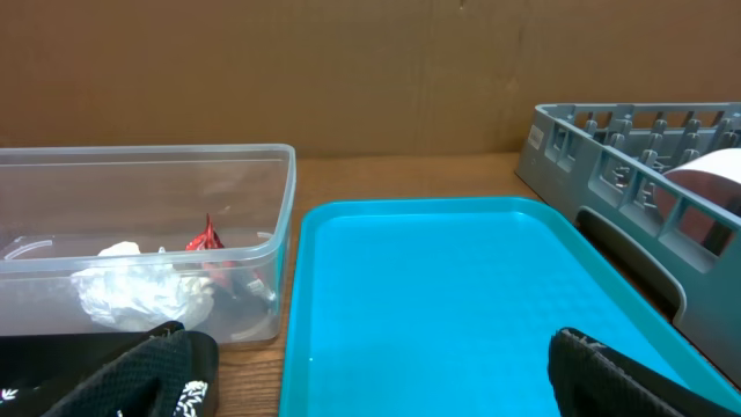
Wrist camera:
Gripper needs to go left or right to reach the white tissue wad near 134,295?
=> Left
Would a 20 cm advance of the TCP along its approach vector fall short of the white tissue wad near 134,295? Write 1 for yes and 0 for no.
=> 0
